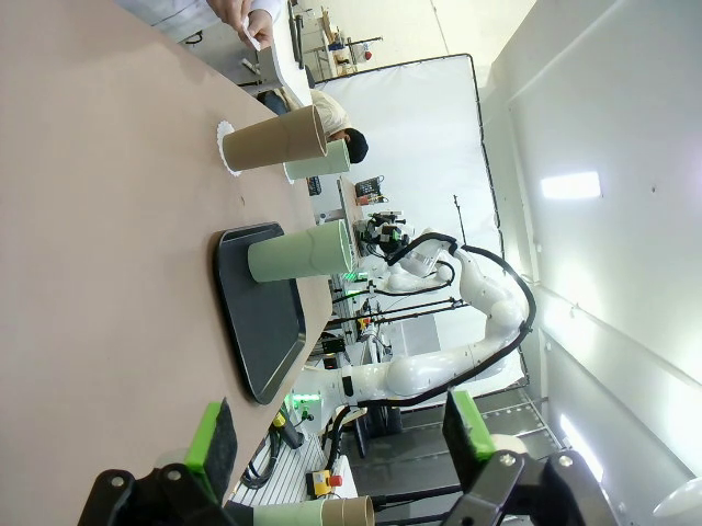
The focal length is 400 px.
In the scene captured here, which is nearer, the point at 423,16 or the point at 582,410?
the point at 582,410

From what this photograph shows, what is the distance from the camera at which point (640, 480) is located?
6.669 ft

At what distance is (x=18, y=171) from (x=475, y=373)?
42.22 inches

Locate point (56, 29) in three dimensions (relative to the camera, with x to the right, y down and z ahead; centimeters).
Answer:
(-26.2, -21.3, 23.6)

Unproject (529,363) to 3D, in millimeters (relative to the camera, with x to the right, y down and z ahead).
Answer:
(2154, 1156, 4325)

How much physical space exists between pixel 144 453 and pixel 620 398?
319.3 centimetres

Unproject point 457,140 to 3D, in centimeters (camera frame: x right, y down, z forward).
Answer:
(103.0, -119.0, 353.9)

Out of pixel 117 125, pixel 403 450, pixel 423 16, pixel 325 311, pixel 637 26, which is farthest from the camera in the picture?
pixel 423 16

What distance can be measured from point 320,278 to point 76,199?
897mm

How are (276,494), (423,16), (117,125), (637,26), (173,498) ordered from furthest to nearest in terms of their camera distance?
(423,16) → (637,26) → (276,494) → (117,125) → (173,498)

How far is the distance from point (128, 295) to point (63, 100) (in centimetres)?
18.9

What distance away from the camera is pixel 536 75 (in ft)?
10.003

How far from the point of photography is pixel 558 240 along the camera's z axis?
3360 millimetres

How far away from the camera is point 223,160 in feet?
1.968

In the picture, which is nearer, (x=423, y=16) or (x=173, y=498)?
(x=173, y=498)

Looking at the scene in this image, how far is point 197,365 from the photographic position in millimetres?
427

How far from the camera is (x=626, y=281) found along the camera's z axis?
229.0 centimetres

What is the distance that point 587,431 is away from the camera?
298.4 centimetres

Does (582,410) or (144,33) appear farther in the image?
(582,410)

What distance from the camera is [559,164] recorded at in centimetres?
306.3

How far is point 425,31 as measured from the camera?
4.785 meters

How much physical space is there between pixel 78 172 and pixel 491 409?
16.122 feet

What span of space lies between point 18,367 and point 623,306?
309.2 cm
